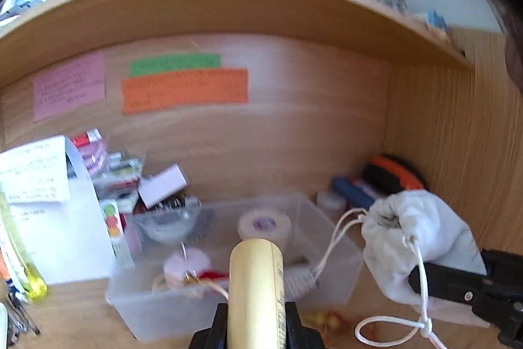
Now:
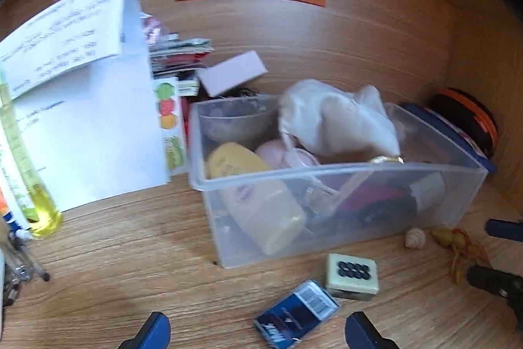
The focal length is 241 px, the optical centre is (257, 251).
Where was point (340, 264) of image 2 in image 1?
hidden
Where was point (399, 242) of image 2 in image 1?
hidden
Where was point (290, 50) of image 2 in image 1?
[218, 151]
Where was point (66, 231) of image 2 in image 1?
[51, 300]
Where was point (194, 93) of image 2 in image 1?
[130, 209]
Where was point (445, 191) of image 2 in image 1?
[307, 284]
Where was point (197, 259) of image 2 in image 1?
[125, 334]
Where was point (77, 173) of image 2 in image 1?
[57, 261]
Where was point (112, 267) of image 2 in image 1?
[78, 332]
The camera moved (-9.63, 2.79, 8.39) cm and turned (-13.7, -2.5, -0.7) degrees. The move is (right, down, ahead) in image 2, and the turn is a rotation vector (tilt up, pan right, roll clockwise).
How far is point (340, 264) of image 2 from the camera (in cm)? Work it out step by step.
Match in image 1: hidden, so can't triangulate
Estimated depth ≈ 14.7 cm
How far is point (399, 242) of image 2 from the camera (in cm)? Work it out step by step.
Match in image 1: hidden, so can't triangulate
Estimated depth ≈ 18.1 cm
